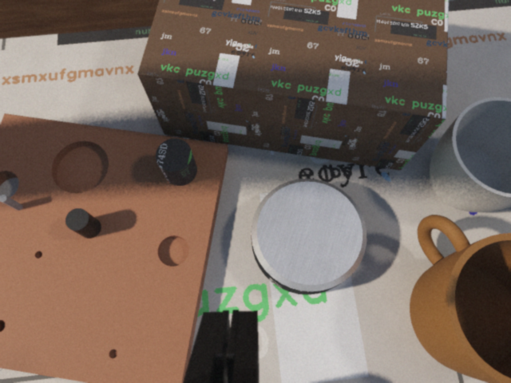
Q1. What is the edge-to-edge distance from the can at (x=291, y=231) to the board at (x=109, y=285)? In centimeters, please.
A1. 3.1 cm.

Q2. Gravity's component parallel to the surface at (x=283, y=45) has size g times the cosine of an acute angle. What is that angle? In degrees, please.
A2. 90°.

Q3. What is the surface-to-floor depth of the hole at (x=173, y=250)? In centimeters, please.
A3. 0.7 cm.

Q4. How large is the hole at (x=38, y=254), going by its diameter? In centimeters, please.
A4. 0.6 cm.

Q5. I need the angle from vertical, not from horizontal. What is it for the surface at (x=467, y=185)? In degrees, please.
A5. 1°.

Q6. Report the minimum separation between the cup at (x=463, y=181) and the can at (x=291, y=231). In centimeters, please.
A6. 6.8 cm.

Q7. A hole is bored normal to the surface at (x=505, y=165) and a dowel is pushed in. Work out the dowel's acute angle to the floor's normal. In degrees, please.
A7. 73°.

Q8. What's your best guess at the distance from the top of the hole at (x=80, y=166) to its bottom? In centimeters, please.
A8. 1.0 cm.

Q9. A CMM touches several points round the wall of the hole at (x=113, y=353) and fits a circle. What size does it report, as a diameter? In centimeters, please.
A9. 0.6 cm.

